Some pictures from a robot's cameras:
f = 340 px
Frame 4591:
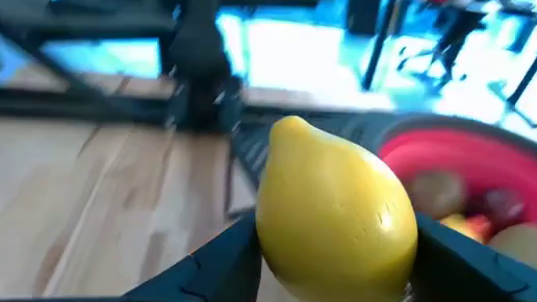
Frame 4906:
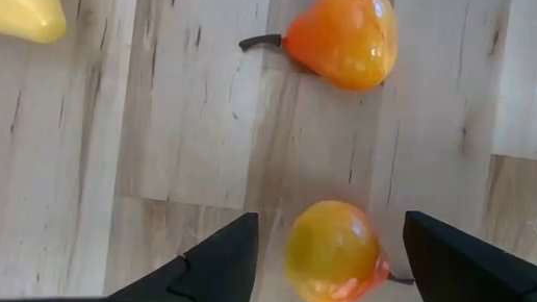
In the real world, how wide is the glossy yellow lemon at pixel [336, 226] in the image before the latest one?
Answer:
I'd say 5cm.
